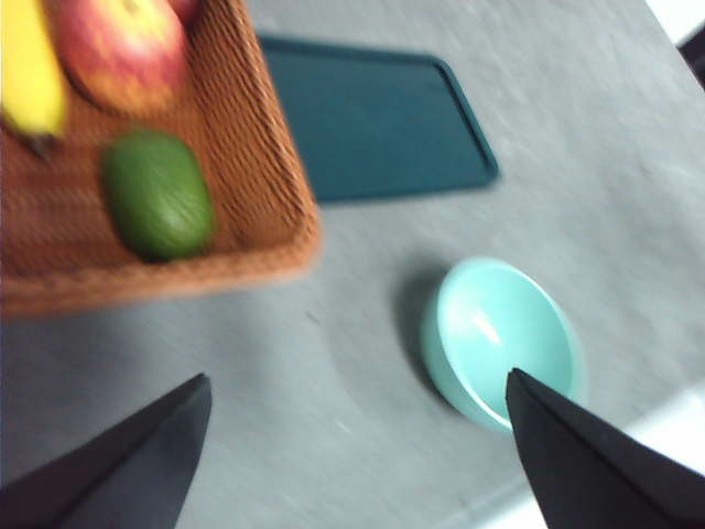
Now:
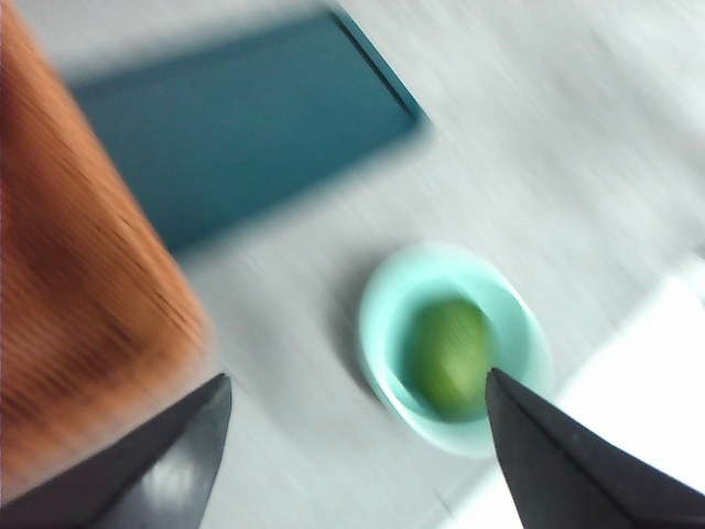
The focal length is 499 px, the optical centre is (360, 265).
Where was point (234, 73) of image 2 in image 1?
[360, 90]
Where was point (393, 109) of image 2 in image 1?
[478, 164]
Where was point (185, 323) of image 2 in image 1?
[308, 230]
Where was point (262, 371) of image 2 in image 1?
[331, 322]
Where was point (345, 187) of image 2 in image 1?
[429, 205]
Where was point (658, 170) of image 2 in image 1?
[684, 294]
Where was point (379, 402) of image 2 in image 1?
[424, 390]
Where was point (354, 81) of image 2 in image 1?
[451, 131]
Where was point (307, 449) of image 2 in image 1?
[355, 403]
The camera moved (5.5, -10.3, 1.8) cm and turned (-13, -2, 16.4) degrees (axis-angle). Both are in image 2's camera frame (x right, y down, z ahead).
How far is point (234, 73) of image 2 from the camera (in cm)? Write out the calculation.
In image 1: (360, 90)
Lens distortion: small
Corrected for the turn = (360, 90) rotated by (13, 2, -16.4) degrees = (306, -43)
Parallax in y = -43 − 73 = -116 px
Pixels from centre = -43 − 265 = -308 px
Depth = (focal length × move down − pixels from centre × move ahead) ÷ parallax = (499 × (-10.3) − (-308) × 1.8) ÷ (-116) = (-5139.7 − (-554.4)) ÷ (-116) = -4585.3 ÷ (-116) = 39.5 cm
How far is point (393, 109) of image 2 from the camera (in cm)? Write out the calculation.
In image 1: (478, 164)
Lens distortion: small
Corrected for the turn = (478, 164) rotated by (13, 2, -16.4) degrees = (454, 2)
Parallax in y = 2 − 109 = -107 px
Pixels from centre = 2 − 265 = -263 px
Depth = (focal length × move down − pixels from centre × move ahead) ÷ parallax = (499 × (-10.3) − (-263) × 1.8) ÷ (-107) = (-5139.7 − (-473.4)) ÷ (-107) = -4666.3 ÷ (-107) = 43.6 cm
